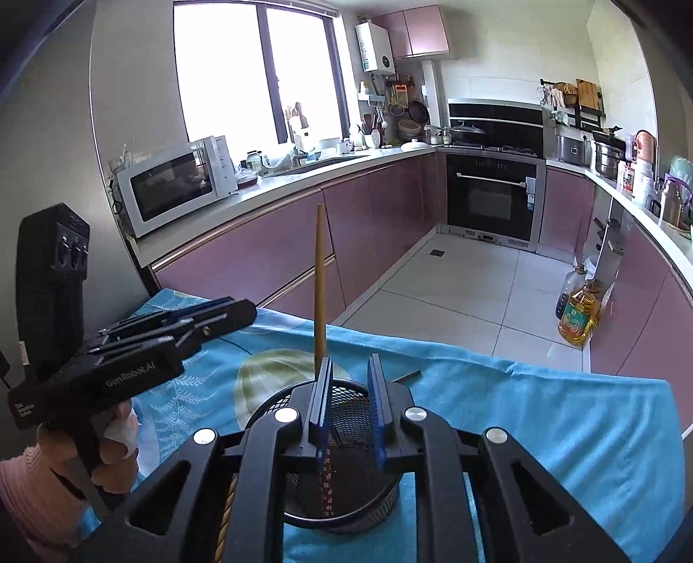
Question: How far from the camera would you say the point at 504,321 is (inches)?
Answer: I'd say 51.0 inches.

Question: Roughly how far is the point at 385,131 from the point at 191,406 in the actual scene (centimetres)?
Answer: Approximately 252.2 centimetres.

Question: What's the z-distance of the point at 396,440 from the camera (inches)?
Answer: Somewhere near 2.9 inches.

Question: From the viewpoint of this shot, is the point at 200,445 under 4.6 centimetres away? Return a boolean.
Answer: false

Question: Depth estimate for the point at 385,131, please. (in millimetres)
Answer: Roughly 2075 millimetres from the viewpoint.

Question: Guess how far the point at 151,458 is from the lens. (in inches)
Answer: The point at 151,458 sits about 7.7 inches away.

